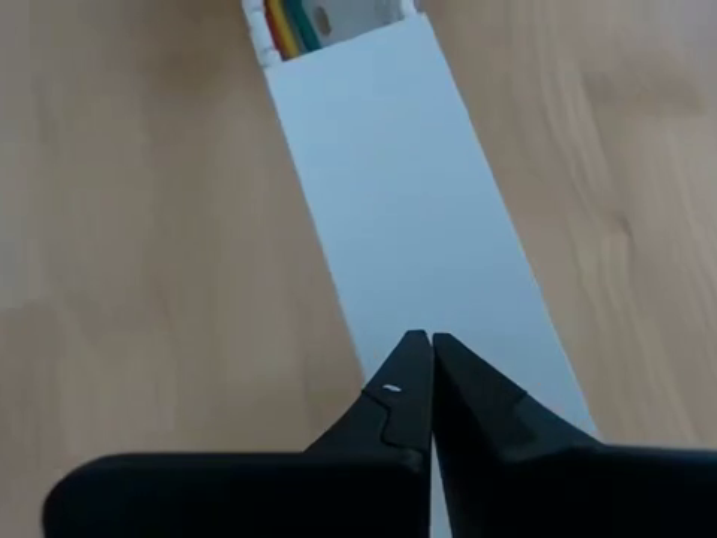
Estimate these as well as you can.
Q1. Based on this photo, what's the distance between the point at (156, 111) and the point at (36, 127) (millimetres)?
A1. 48 millimetres or so.

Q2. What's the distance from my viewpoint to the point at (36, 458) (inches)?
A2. The camera is 6.9 inches from the point at (36, 458).

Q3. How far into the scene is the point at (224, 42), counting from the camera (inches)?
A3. The point at (224, 42) sits about 7.9 inches away.

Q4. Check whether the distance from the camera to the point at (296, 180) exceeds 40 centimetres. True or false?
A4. false

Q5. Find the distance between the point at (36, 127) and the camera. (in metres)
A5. Estimated at 0.198 metres.

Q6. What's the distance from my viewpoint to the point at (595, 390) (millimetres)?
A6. About 169 millimetres.

